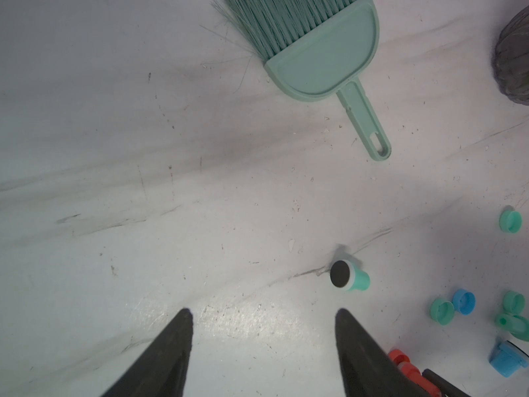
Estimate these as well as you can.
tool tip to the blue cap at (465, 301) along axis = 122 mm
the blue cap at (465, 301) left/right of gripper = Right
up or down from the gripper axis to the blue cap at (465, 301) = Down
